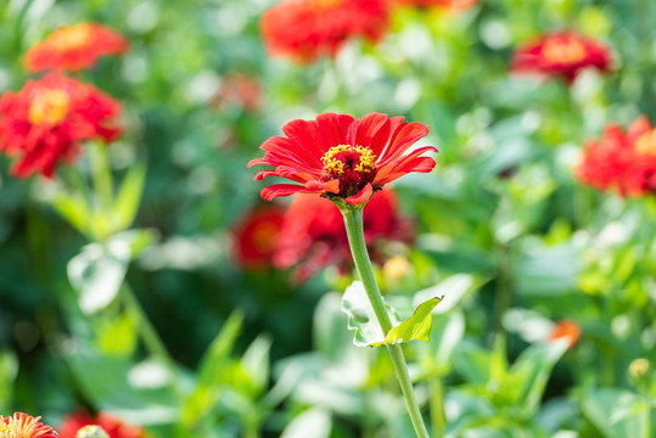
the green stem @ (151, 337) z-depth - 0.648 meters.
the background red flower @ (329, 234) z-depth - 0.649 meters.
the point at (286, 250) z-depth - 0.667 meters.
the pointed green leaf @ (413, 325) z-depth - 0.446 meters.
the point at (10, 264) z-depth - 0.870 meters.
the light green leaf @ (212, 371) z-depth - 0.642 meters.
